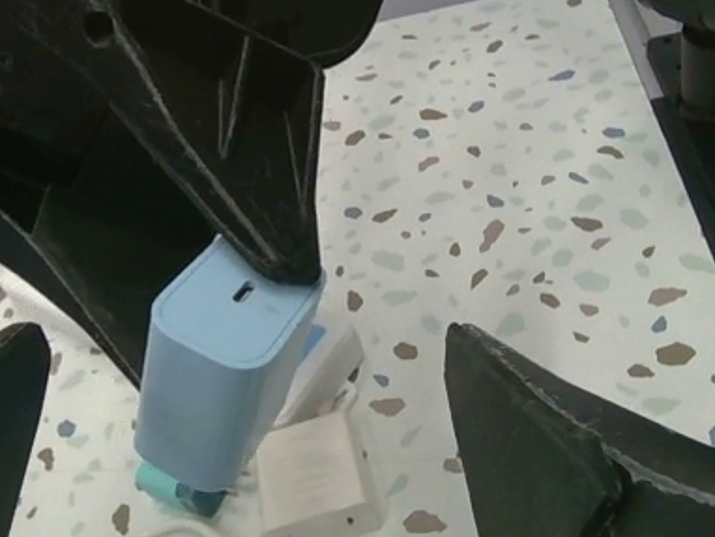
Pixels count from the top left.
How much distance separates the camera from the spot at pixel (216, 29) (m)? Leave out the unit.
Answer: 0.194
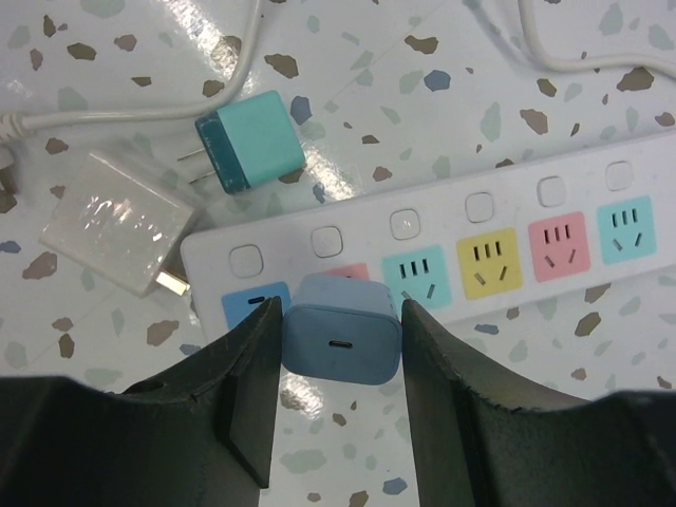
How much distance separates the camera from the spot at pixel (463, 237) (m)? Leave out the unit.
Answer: 0.222
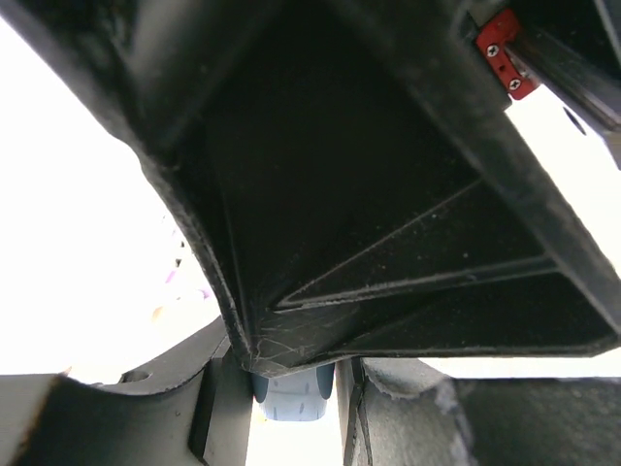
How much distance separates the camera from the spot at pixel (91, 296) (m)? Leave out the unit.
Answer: 0.368
